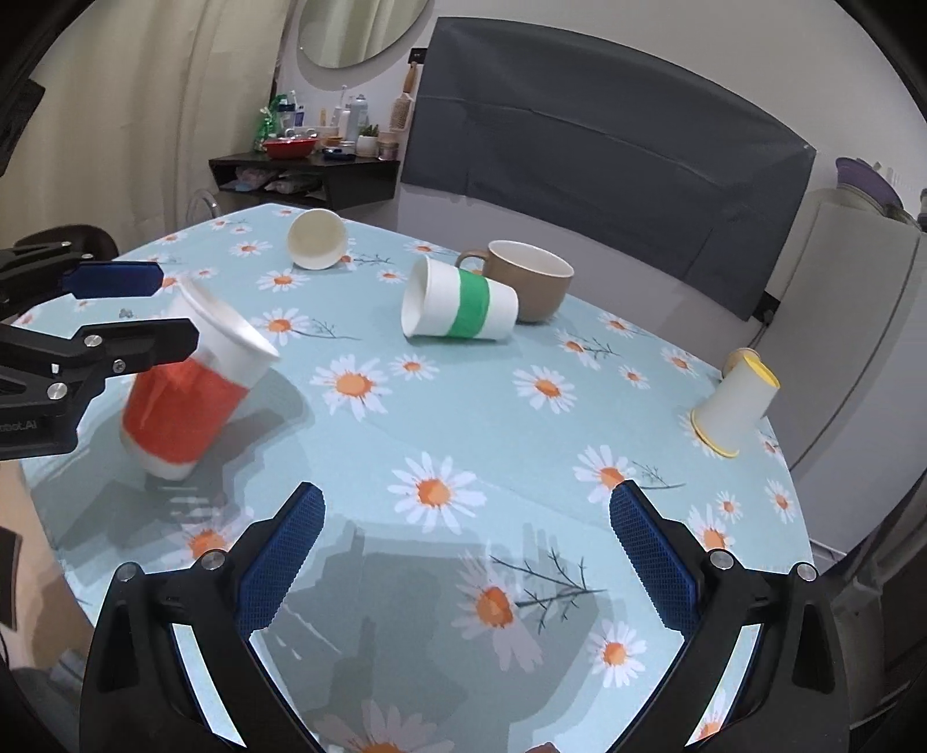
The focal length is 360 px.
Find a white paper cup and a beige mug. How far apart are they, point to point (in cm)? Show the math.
White paper cup: at (445, 302), depth: about 27.9 cm
Beige mug: at (539, 276), depth: about 33.2 cm
Gap in the image plane: about 9.7 cm
Depth gap = 33.2 - 27.9 = 5.3 cm
Total distance = sqrt(gap in the image plane^2 + depth gap^2) = sqrt(9.7^2 + 5.3^2) = 11.1 cm
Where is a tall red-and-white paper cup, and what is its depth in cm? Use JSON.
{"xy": [178, 406], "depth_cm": 12.6}
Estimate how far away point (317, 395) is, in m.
0.236
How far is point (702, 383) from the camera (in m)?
0.397
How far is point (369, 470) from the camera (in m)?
0.202
